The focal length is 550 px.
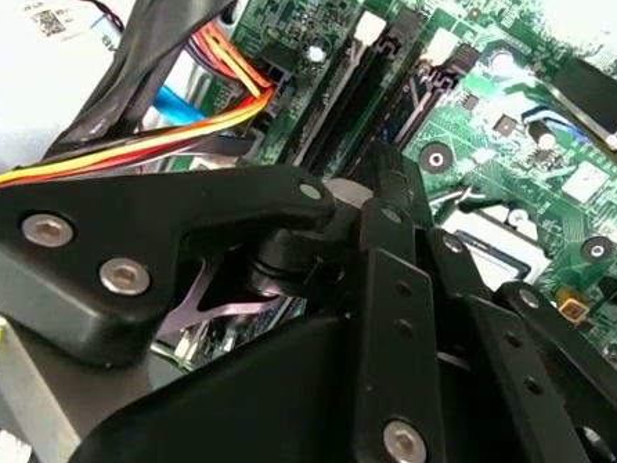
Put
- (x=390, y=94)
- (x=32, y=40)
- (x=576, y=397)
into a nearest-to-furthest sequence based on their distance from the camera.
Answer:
(x=576, y=397)
(x=390, y=94)
(x=32, y=40)

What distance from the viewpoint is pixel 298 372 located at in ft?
0.250

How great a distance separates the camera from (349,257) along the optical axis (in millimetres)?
110

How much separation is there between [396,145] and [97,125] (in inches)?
3.61

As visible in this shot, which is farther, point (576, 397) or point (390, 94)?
point (390, 94)

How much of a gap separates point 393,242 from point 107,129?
80mm

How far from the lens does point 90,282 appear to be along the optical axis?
71 millimetres

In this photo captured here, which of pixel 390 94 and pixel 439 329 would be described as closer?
pixel 439 329

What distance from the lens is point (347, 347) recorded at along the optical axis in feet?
0.263

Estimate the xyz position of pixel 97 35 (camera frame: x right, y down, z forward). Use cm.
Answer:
(-5.3, -5.0, 13.9)

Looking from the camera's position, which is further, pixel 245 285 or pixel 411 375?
pixel 245 285

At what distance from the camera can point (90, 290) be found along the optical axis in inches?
2.76

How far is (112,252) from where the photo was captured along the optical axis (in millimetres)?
77

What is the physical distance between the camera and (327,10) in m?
0.166

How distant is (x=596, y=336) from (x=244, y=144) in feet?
0.555

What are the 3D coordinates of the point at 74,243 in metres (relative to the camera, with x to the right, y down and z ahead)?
(-0.031, 0.002, 0.075)

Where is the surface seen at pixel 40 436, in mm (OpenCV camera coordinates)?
(-33, 26, 71)

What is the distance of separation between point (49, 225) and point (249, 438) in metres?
0.040

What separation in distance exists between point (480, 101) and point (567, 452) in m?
0.131

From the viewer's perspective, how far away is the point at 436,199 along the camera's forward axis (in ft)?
0.638

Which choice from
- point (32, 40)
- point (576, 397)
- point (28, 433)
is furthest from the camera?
point (32, 40)

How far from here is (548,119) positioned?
0.583 ft

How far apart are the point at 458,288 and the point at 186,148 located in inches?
3.19
